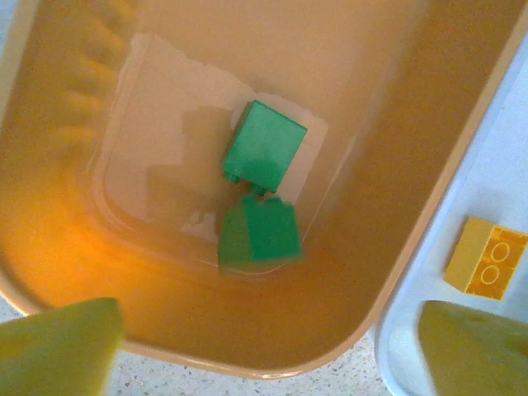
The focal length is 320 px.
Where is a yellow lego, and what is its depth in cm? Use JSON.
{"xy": [490, 249], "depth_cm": 20.0}
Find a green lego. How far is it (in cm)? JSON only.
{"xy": [268, 139], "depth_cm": 16.6}
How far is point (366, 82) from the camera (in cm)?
18.1
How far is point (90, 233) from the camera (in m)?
0.164
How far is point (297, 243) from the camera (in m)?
0.172
